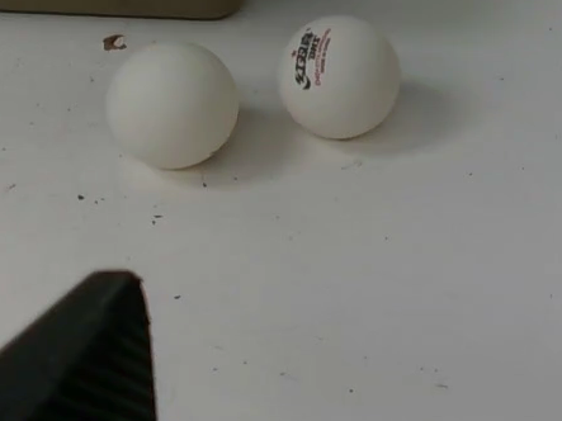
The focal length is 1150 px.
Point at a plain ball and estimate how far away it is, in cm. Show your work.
Pixel: (174, 91)
Edge pixels: (107, 105), (239, 105)
Span in pixels = 239 - 107 = 132 px
Real span ≈ 4.0 cm
Distance = focal length · real span / span in pixels = 1150 · 4.0 / 132 = 34.8 cm
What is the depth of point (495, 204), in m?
0.365
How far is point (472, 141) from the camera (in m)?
0.389
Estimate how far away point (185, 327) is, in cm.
32.0
